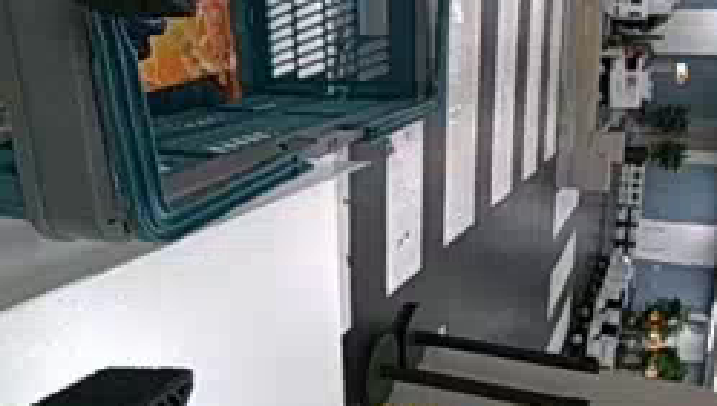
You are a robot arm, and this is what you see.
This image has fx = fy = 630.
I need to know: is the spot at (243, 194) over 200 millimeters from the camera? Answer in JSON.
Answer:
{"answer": true}
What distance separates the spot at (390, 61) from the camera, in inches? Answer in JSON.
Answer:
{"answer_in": 18.0}
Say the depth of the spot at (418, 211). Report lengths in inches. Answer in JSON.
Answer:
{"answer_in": 116.8}
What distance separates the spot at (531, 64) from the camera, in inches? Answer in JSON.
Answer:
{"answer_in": 190.2}
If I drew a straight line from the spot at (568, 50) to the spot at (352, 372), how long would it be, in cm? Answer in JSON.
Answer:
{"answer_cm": 503.4}
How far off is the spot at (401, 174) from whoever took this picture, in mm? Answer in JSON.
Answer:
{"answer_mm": 2728}
